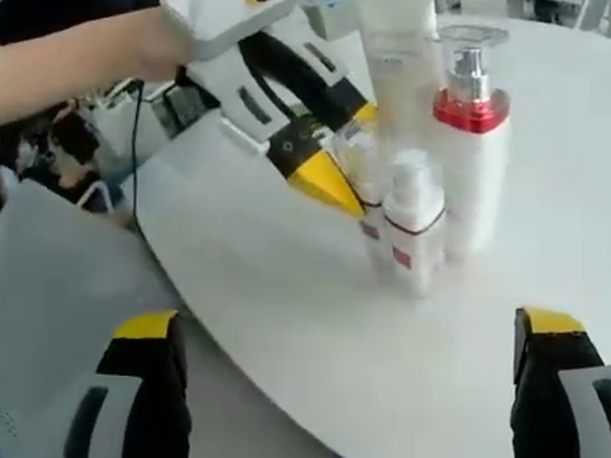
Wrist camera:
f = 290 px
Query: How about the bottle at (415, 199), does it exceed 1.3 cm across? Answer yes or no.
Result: yes
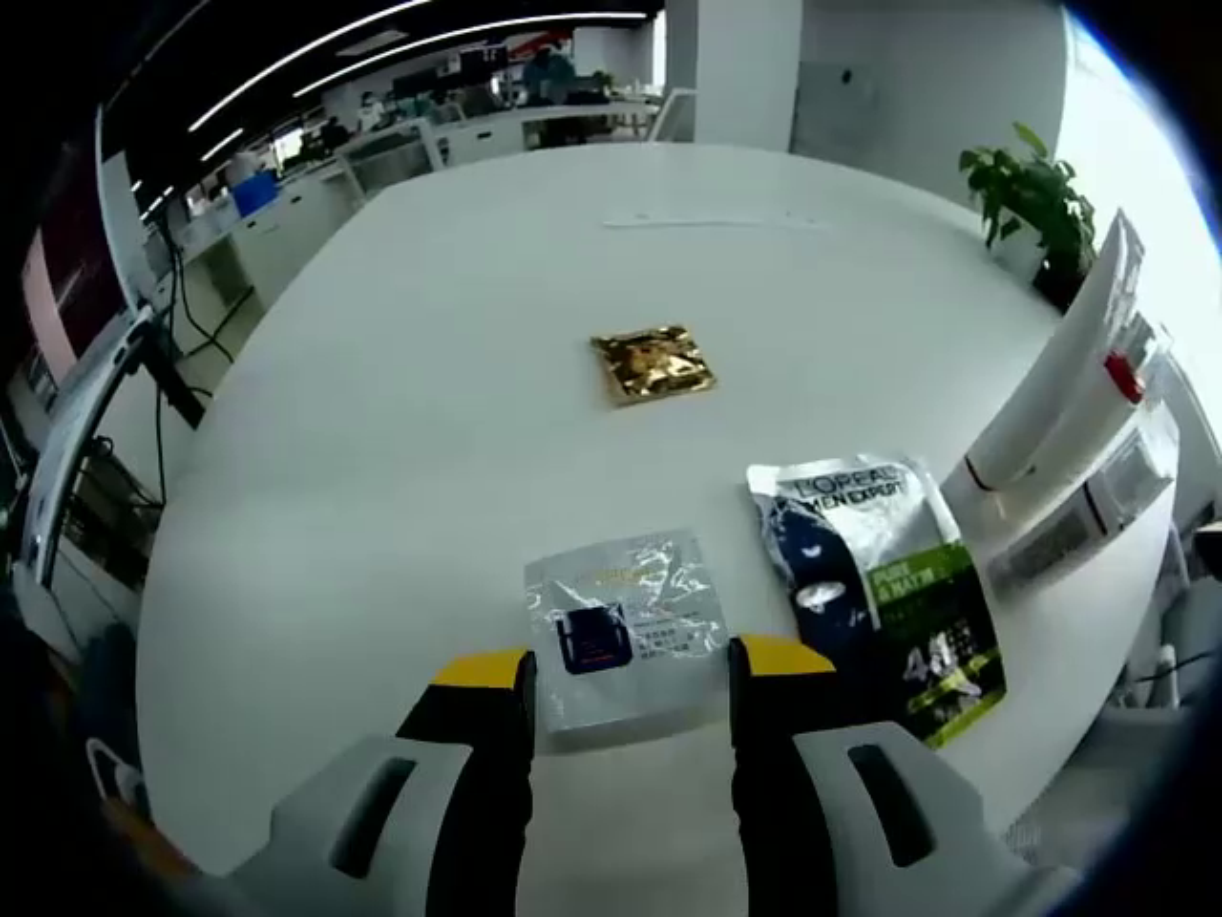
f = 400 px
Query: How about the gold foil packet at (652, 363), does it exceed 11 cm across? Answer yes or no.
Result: no
